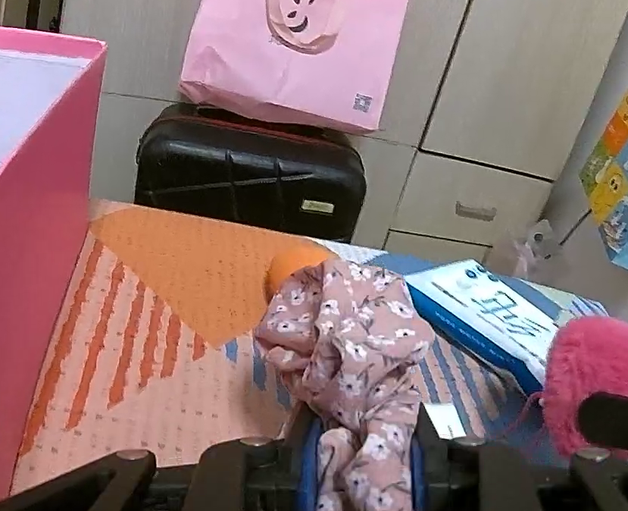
> I'd like to know the distance between the spot at pixel column 54, row 193 and the patterned bedspread seen at column 139, row 347. In inches, please. Tell me briefly.
Close to 3.1 inches.
> For this image, determine the depth of the patterned bedspread seen at column 139, row 347. In inches, please. Tell me briefly.
Estimated at 9.5 inches.
> Which one is deeper in the image, the spot at pixel column 235, row 15 or the spot at pixel column 54, row 193? Tell me briefly.
The spot at pixel column 235, row 15 is more distant.
> Estimate the distance between the camera and the spot at pixel column 326, row 36. In inches, please. Tell me briefly.
31.5 inches.
> Judging from the image, how far is the spot at pixel column 588, row 336 from the spot at pixel column 317, row 214 in inches? Tell me briefly.
It's about 26.3 inches.
> Distance of the spot at pixel column 317, row 214 from camera < 80 inches?
yes
> Is the spot at pixel column 588, row 336 farther from the camera than the spot at pixel column 391, row 189, or is it the other way around? Tell me briefly.
That would be the spot at pixel column 391, row 189.
